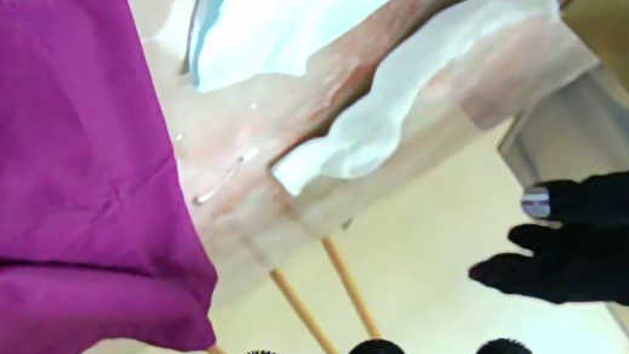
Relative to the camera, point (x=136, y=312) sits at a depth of 37.4 centimeters.
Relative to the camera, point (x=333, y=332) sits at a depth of 64.2 centimeters.
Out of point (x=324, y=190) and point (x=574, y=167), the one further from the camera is point (x=574, y=167).
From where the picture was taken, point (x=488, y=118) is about 67.1 centimeters away.
